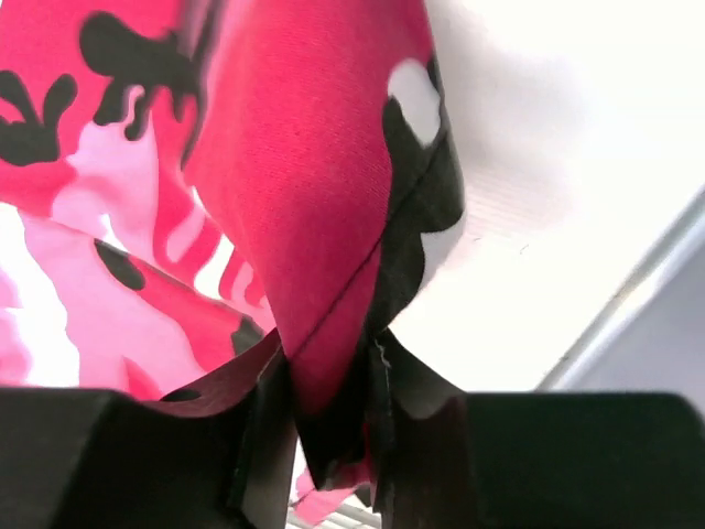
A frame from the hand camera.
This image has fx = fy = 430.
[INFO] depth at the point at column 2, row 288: 29.4 cm.
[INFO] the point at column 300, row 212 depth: 11.1 cm.
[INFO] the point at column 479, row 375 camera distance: 26.6 cm.
